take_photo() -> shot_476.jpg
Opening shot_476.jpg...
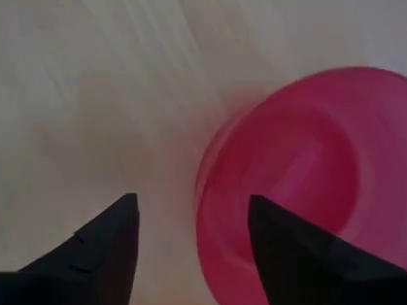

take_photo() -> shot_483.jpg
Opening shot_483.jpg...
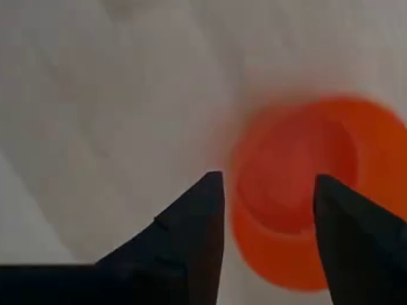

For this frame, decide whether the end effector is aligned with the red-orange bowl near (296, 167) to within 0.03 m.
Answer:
No
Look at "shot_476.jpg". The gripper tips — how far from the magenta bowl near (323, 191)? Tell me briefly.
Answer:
Distance is 0.10 m.
